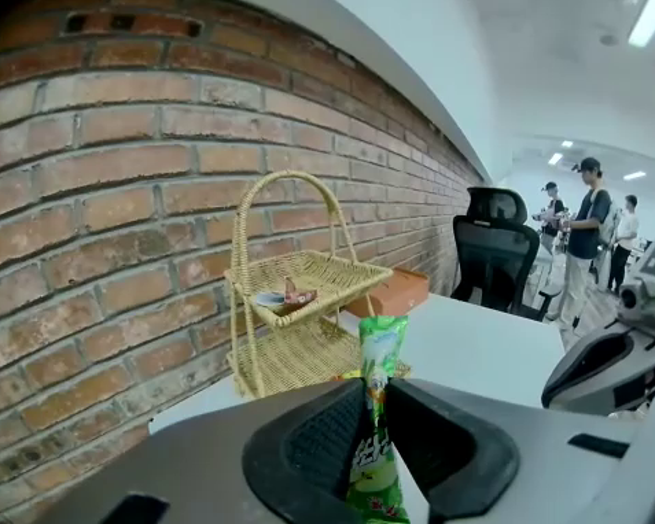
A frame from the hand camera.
Estimate the camera's range to the green snack packet seen at (381, 343).
(A) 48.3 cm
(B) 22.4 cm
(C) 10.4 cm
-> C
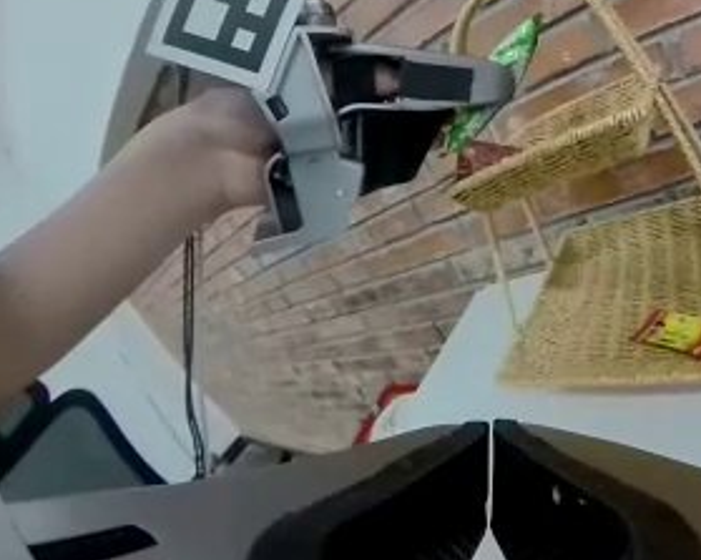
Estimate the camera's range to the point at (659, 332).
(A) 10.4 cm
(B) 16.0 cm
(C) 24.5 cm
-> C
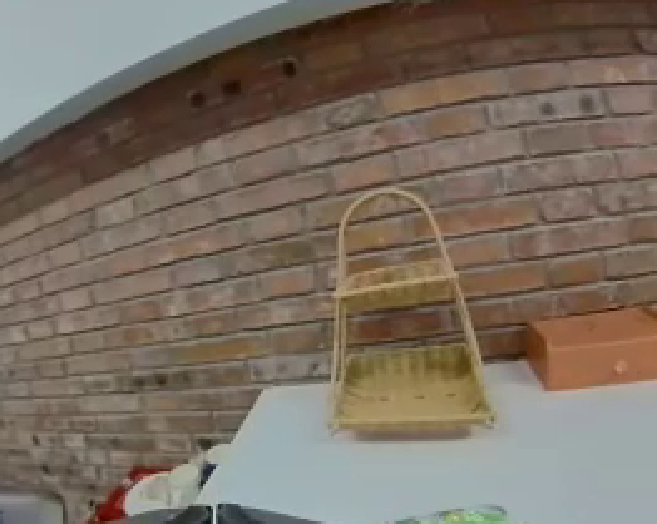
Estimate the camera's range to the basket seen at (409, 332).
(A) 74.6 cm
(B) 37.5 cm
-> A
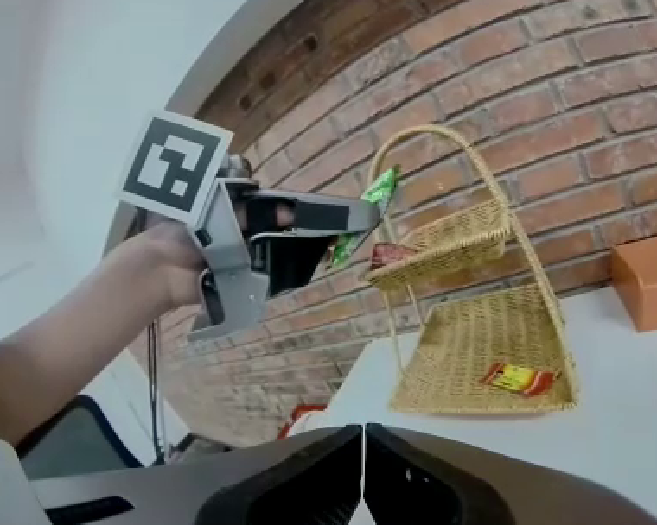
Estimate the camera's range to the red-and-yellow packet seen at (519, 377).
(A) 13.4 cm
(B) 24.4 cm
-> B
